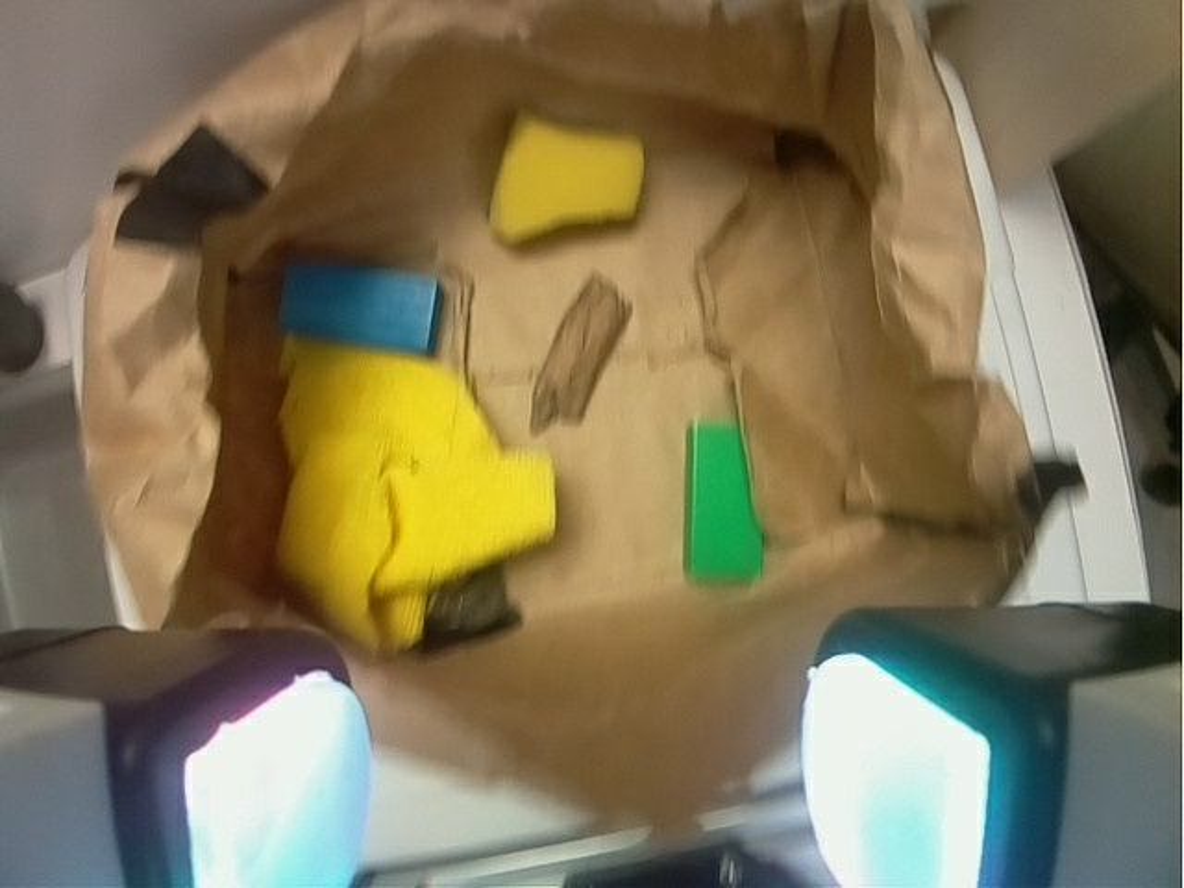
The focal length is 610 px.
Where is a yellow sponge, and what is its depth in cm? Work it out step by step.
Position in the image: (563, 180)
Endpoints: (497, 176), (638, 203)
Span in the image = √((638 - 497)² + (203 - 176)²) = 144 px
True span ≈ 5.5 cm
Distance = focal length · true span / span in the image = 610 · 5.5 / 144 = 23.3 cm
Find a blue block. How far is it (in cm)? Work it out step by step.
Position in the image: (361, 306)
Endpoints: (281, 296), (439, 317)
Span in the image = √((439 - 281)² + (317 - 296)²) = 159 px
True span ≈ 6.5 cm
Distance = focal length · true span / span in the image = 610 · 6.5 / 159 = 24.9 cm
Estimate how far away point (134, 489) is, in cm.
14.6
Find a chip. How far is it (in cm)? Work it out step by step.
Position in the image: (578, 350)
Endpoints: (542, 432), (613, 283)
Span in the image = √((613 - 542)² + (432 - 283)²) = 165 px
True span ≈ 6.9 cm
Distance = focal length · true span / span in the image = 610 · 6.9 / 165 = 25.5 cm
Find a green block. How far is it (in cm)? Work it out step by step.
Position in the image: (722, 498)
Endpoints: (724, 422), (724, 583)
Span in the image = 583 - 422 = 161 px
True span ≈ 6.4 cm
Distance = focal length · true span / span in the image = 610 · 6.4 / 161 = 24.2 cm
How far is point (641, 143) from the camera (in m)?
0.252
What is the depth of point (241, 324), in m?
0.243
